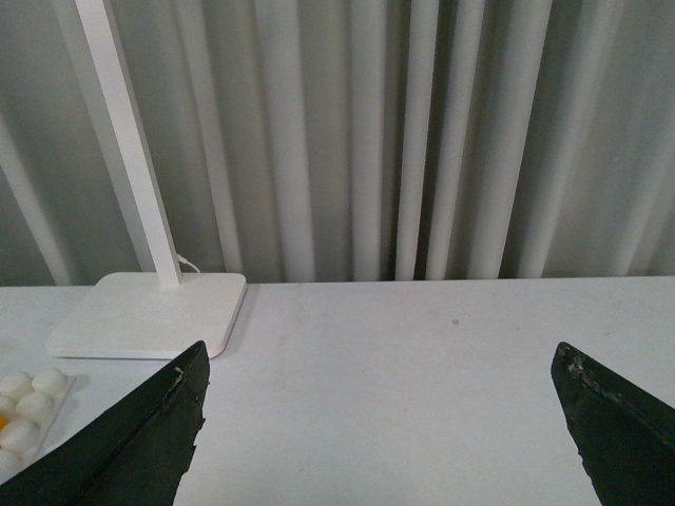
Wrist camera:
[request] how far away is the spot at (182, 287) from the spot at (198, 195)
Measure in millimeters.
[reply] Approximately 135 mm.
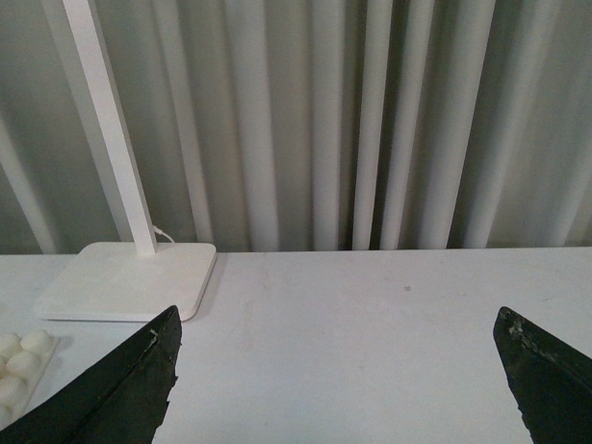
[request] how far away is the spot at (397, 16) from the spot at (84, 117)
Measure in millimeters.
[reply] Approximately 436 mm.
